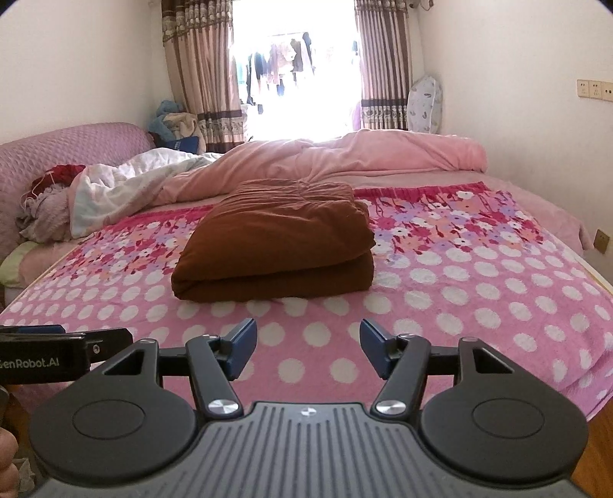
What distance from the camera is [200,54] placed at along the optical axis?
2.129 m

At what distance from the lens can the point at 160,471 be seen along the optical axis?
0.116 ft

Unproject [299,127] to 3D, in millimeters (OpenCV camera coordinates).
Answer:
(-96, -1501, 3125)

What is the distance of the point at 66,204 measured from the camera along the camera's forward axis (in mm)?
835

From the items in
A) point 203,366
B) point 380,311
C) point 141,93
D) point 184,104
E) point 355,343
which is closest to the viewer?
point 203,366

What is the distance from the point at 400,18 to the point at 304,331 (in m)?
3.123

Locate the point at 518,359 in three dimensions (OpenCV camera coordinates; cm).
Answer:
(23.3, 11.4, 24.0)

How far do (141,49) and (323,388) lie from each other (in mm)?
3260

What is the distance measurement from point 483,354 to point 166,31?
3473 mm

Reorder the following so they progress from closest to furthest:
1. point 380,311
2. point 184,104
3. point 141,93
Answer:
1. point 380,311
2. point 141,93
3. point 184,104

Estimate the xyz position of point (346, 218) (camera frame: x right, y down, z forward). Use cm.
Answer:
(5.0, -4.9, 37.1)

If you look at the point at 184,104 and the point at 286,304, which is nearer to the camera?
the point at 286,304

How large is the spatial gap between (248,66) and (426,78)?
197.2cm

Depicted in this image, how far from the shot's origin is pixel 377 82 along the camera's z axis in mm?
2343

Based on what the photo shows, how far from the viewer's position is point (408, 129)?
8.099 ft

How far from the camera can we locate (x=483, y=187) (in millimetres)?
772

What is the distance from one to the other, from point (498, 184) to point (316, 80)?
273.8 cm

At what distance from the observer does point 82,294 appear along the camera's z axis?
1.466 feet

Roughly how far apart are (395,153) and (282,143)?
0.448 m

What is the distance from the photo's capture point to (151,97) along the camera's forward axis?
7.685ft

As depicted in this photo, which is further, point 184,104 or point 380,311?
point 184,104

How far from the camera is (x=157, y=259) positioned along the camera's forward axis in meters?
0.559

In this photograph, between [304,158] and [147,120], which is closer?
[304,158]
